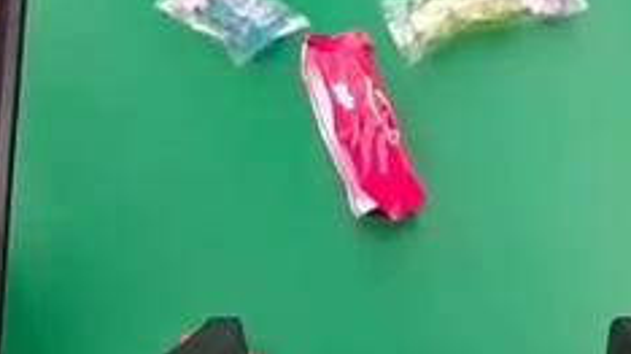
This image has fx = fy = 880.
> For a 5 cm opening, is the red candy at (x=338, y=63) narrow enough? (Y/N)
Y.
